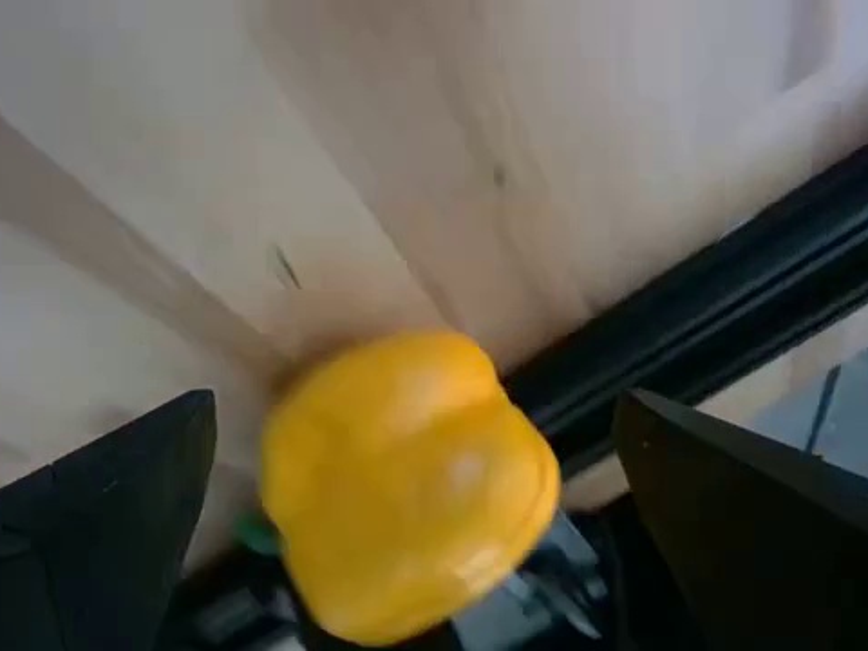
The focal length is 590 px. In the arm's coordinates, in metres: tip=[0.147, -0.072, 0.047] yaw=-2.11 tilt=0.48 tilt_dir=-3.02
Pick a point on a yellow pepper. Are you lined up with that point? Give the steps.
Yellow pepper: pixel (405, 480)
Where the gripper would land: (342, 236)
Offset right in the image ≈ 0.001 m
Offset up in the image ≈ -0.040 m
Image right, in the arm's axes = (cos(yaw), sin(yaw)) = (cos(-2.11), sin(-2.11)) = (-0.513, -0.858)
Image up, in the arm's axes = (-sin(yaw), cos(yaw)) = (0.858, -0.513)
Move = offset right · image right + offset up · image up = 0.001 · (-0.513, -0.858) + (-0.040) · (0.858, -0.513) = (-0.035, 0.020) m
Target = tip + move = (0.147, -0.072) + (-0.035, 0.020) = (0.112, -0.052) m
Length of the move = √((-0.035)² + 0.020²) = 0.040 m
Lined up (within 0.02 m)? 0.040 ≥ 0.02, so no
